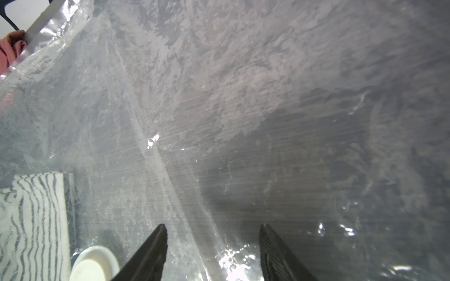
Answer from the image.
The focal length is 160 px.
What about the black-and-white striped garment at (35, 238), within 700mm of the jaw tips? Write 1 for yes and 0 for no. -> 1
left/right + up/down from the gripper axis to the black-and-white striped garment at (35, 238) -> left 257mm, down 124mm
